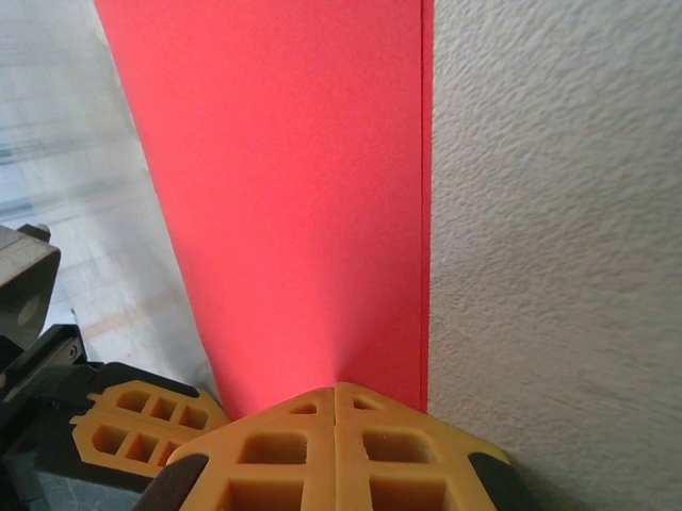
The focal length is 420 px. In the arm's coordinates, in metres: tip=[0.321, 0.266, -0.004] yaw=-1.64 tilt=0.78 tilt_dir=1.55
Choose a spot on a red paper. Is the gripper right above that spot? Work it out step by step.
Red paper: pixel (282, 112)
Going straight down, the gripper lands at: (343, 402)
Error right in the picture ≈ -0.014 m
Error up in the picture ≈ 0.061 m
Picture right, in the arm's axes = (cos(yaw), sin(yaw)) = (cos(-1.64), sin(-1.64)) = (-0.069, -0.998)
Picture up, in the arm's axes = (-sin(yaw), cos(yaw)) = (0.998, -0.069)
Move = error right × picture right + error up × picture up = -0.014 × (-0.069, -0.998) + 0.061 × (0.998, -0.069) = (0.062, 0.010) m
New position = tip + move = (0.321, 0.266) + (0.062, 0.010) = (0.383, 0.276) m
Length of the move = √(0.062² + 0.010²) = 0.063 m
Lined up (within 0.02 m)? 0.063 ≥ 0.02, so no
